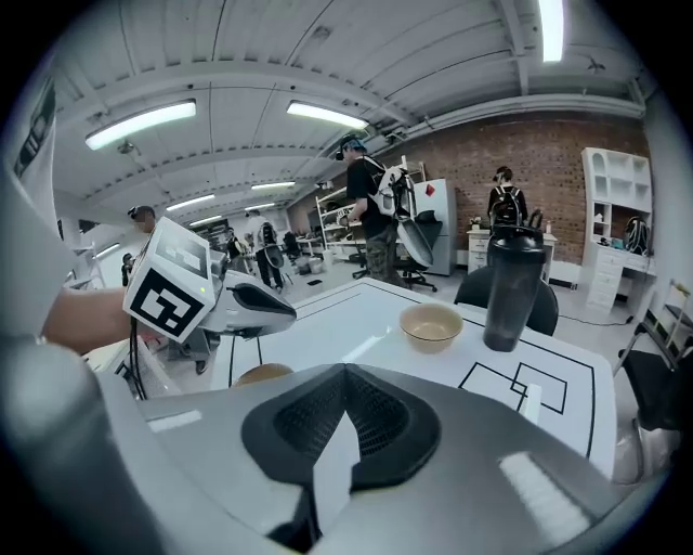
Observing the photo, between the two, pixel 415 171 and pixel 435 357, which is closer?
pixel 435 357

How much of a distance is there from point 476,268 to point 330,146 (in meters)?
3.544

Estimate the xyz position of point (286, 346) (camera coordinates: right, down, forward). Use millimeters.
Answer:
(-147, 157, 369)

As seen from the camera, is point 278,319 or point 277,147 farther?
point 277,147

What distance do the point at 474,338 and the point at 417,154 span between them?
11.287ft

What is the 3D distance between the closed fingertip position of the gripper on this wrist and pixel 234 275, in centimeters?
17.7

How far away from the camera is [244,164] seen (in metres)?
2.749

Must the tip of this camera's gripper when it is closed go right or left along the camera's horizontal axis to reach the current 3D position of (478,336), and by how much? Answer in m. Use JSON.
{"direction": "right", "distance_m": 0.272}

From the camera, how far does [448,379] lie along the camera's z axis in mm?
210

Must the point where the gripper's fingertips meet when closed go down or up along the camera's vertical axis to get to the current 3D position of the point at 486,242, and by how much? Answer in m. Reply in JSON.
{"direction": "up", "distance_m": 0.585}

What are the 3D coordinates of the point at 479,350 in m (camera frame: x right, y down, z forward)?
(0.242, 0.127, 0.240)

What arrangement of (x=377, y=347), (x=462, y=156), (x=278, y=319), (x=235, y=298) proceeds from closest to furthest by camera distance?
1. (x=235, y=298)
2. (x=278, y=319)
3. (x=377, y=347)
4. (x=462, y=156)

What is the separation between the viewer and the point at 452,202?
2136 mm

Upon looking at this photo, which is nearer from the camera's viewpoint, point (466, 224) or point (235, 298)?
point (235, 298)

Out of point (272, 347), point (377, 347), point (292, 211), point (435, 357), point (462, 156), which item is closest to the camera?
point (435, 357)

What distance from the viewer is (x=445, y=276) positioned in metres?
2.427

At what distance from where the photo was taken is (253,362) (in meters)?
0.321

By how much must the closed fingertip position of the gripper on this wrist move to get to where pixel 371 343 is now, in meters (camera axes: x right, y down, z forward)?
(0.060, 0.078, 0.228)

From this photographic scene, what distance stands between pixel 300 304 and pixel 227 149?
338.1cm

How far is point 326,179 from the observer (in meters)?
4.437

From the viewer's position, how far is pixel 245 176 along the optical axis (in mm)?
3340

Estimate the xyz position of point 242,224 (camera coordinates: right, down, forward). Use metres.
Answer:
(-3.760, -2.030, 5.122)

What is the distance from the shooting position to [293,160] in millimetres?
3316

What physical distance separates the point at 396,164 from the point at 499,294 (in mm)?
3633

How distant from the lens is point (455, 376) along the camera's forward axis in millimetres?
212

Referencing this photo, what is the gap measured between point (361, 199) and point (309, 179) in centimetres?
459.3

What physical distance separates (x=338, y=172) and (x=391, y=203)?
12.340 ft
